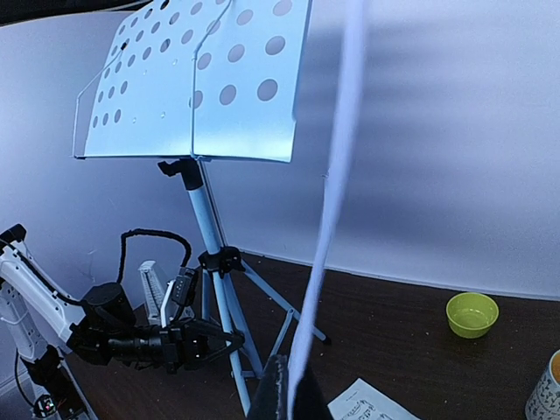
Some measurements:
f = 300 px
What's the range from the camera to the point at (428, 302)?
Options: 17 inches | 24 inches | 36 inches
24 inches
What's the range from the camera to the point at (384, 148)?
Options: 9 inches | 44 inches | 26 inches | 15 inches
26 inches
What's the range from the camera to the point at (56, 182)?
Options: 26 inches | 13 inches | 3 inches | 7 inches
26 inches
What's the range from the camera to the point at (27, 230)?
Options: 23 inches | 16 inches
23 inches
What's the range from the camera to the point at (372, 304)?
Options: 26 inches | 51 inches
26 inches
What's the range from the camera to the point at (143, 197)?
Options: 35 inches | 74 inches | 17 inches | 8 inches
35 inches
Please tell me the depth of the point at (214, 390) as seen from the camera.
Options: 20 inches | 9 inches
20 inches
From the point at (384, 148), how far is the point at (27, 230)?
Options: 108 inches | 37 inches | 22 inches | 64 inches
37 inches
